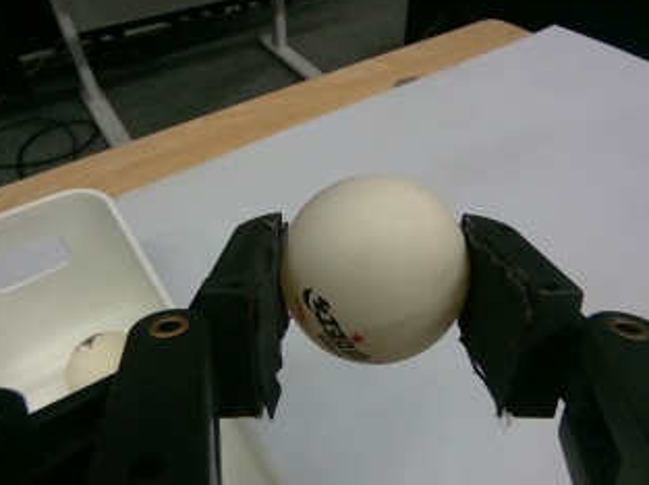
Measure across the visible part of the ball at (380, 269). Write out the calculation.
Actual size ≈ 3.8 cm
Opposite edges: (283, 269), (467, 269)
Size in pixels = 467 − 283 = 184 px
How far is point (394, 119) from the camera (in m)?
0.449
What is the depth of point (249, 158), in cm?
40.0
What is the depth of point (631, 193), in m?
0.380
